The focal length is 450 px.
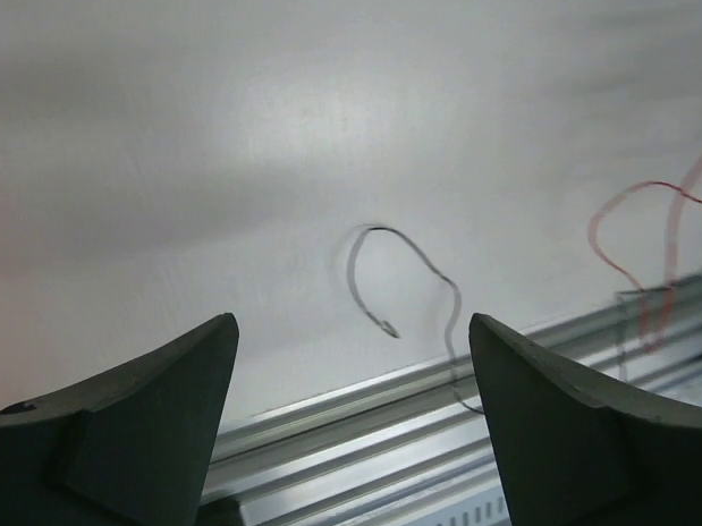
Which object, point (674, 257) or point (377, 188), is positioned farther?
point (674, 257)

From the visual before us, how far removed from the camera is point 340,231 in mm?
243

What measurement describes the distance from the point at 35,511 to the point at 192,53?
19.0 centimetres

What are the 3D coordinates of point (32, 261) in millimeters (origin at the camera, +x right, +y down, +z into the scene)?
(-147, -1, 199)

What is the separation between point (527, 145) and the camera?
0.264 m

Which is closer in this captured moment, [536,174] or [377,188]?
[377,188]

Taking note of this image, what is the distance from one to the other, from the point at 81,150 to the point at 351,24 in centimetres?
13.7

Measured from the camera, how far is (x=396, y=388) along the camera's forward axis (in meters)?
0.289

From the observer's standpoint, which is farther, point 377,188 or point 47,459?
point 377,188

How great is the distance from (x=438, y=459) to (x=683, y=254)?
0.244 m

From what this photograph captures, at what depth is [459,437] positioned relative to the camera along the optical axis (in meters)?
0.318

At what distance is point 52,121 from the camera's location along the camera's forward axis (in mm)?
188

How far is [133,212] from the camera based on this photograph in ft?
0.680

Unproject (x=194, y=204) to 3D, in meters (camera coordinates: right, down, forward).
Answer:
(-0.078, -0.028, 0.215)

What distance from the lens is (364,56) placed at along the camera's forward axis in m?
0.220

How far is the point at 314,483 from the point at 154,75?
25.2 cm

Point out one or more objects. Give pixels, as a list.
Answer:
- loose strand (437, 272)

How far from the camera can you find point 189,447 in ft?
0.349
